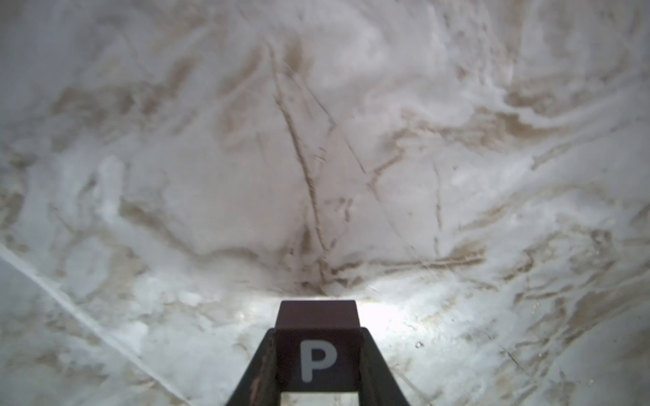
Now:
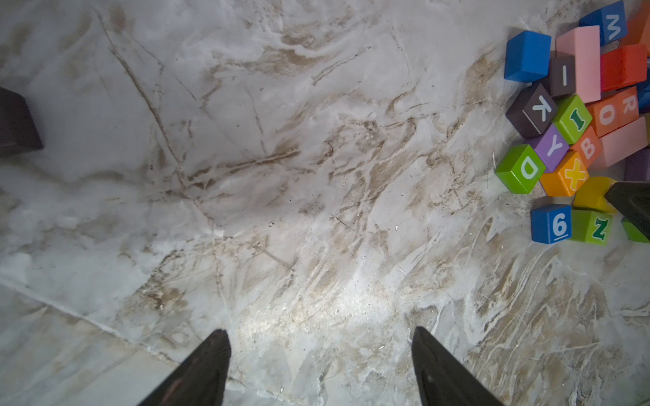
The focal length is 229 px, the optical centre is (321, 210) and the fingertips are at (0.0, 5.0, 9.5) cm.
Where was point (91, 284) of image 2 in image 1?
[201, 368]
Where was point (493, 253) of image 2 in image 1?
out of view
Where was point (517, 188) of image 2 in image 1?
out of view
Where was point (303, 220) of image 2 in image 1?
[463, 348]
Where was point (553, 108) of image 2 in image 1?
out of view
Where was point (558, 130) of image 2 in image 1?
out of view
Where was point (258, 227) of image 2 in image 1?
[401, 346]
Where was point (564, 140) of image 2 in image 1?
out of view
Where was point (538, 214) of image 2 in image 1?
out of view
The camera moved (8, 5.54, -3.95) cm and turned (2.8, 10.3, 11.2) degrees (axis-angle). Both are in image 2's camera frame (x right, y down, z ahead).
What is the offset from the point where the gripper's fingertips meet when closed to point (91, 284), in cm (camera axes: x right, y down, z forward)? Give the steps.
Match in image 1: (201, 368)
Lens distortion: small
Corrected for the turn = (201, 368) rotated by (-2.8, -10.3, -11.2) degrees = (178, 432)
Disparity in y = 432 - 284 = 148 px
Pixels from centre = 432 - 210 = 222 px
Depth = (focal length * move down - pixels from centre * move ahead) / disparity = (229 * 5.54 - 222 * (-3.95)) / 148 = (1268.66 - (-876.9)) / 148 = 2145.56 / 148 = 14.5 cm
Right of the camera ≈ -14.6 cm
Down from the camera ≈ 4.3 cm
From the fingertips = (right, down, depth) - fingertips = (-14.6, 4.3, 14.5) - (0.0, 5.0, 9.5) = (-14.6, -0.7, 5.0) cm
Would the fingertips close on that exact spot? no
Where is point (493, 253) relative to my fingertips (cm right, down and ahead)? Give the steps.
Match in image 1: out of view, so can't triangulate
Depth ≈ 21.5 cm
Right of the camera ≈ 16.1 cm
Down from the camera ≈ 3.8 cm
From the fingertips = (right, down, depth) - fingertips = (16.1, 3.8, 21.5) - (0.0, 5.0, 9.5) = (16.1, -1.2, 12.0) cm
Would the fingertips close on that exact spot? no
